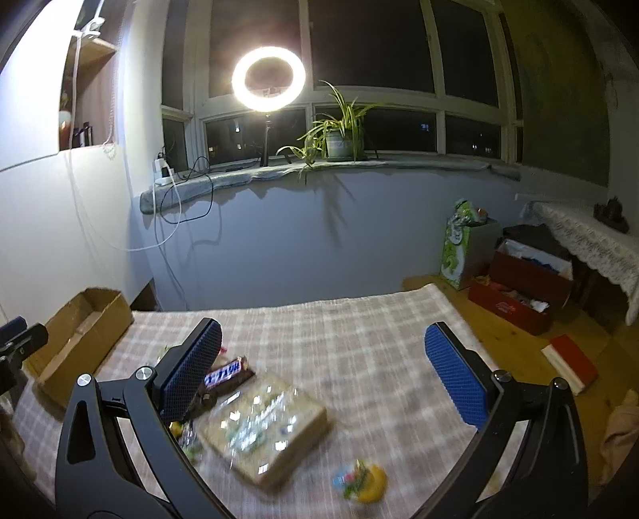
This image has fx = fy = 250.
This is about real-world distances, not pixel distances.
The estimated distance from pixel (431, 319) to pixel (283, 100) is 0.82 meters.
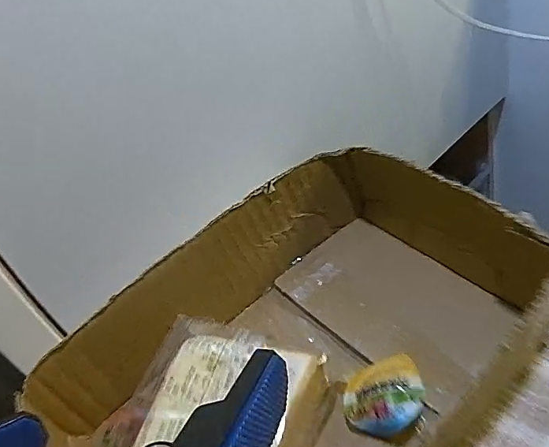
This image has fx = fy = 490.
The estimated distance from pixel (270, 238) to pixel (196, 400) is 0.12 meters.
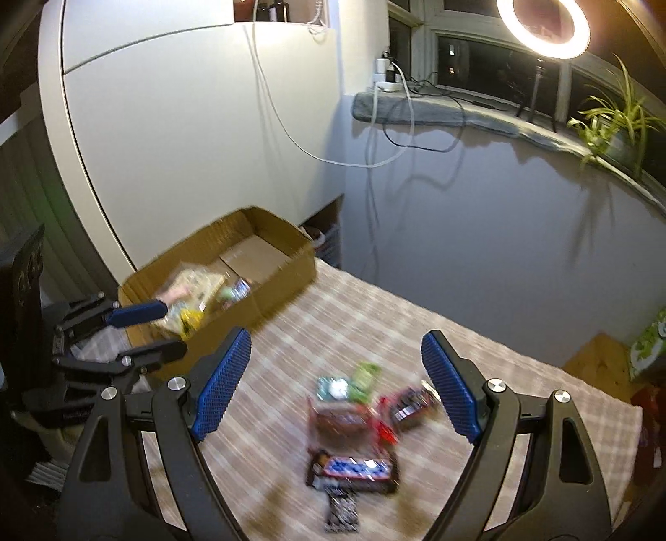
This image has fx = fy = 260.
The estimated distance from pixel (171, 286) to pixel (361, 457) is 0.30 meters.
